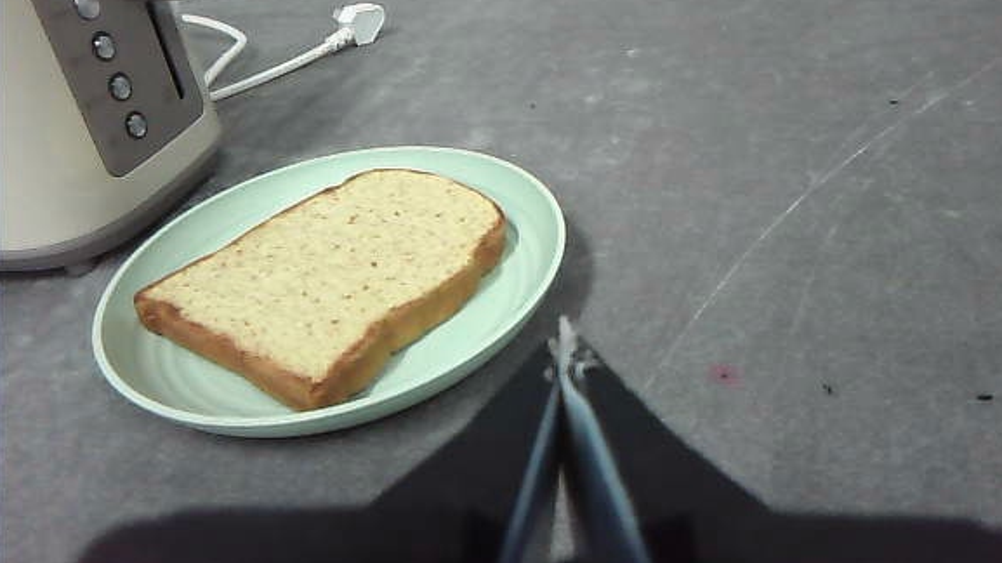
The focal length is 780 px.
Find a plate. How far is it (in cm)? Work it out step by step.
Pixel: (165, 379)
Edges: (94, 352), (564, 234)
Apparent size = sqrt((564 - 94)^2 + (352 - 234)^2) = 485 px
Actual size: about 19.2 cm
Depth = focal length * actual size / apparent size = 780 * 19.2 / 485 = 30.9 cm
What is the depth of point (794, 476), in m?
0.26
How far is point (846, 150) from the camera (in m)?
0.44
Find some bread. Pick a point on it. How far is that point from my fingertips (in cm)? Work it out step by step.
Where the fingertips would meet: pixel (563, 359), depth: about 13.4 cm
Bread: pixel (304, 304), depth: about 32.5 cm
Forward = object depth - fingertip depth = 32.5 - 13.4 = 19.1 cm
Right of the fingertips: about -10.8 cm
Down from the fingertips: about 1.4 cm
Straight-line distance = sqrt(forward^2 + right^2 + down^2) = sqrt(19.1^2 + (-10.8)^2 + 1.4^2) = 22.0 cm
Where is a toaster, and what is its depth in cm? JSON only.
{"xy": [108, 122], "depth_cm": 38.2}
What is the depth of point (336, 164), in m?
0.43
